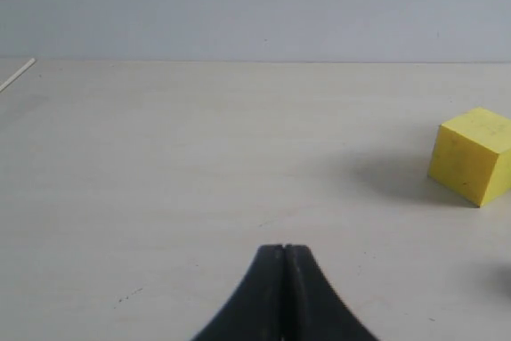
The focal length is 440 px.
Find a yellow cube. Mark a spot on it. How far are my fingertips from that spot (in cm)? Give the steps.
Where the fingertips would meet: pixel (289, 277), depth ≈ 12.0 cm
Yellow cube: pixel (482, 151), depth ≈ 37.5 cm
Ahead = object depth - fingertip depth = 37.5 - 12.0 = 25.5 cm
Right of the fingertips ≈ 16.7 cm
Down from the fingertips ≈ -3.9 cm
Total distance = sqrt(ahead^2 + right^2 + down^2) = sqrt(25.5^2 + 16.7^2 + (-3.9)^2) = 30.7 cm
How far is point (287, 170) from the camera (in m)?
0.443
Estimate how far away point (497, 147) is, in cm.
37.1
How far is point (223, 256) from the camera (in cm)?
34.9
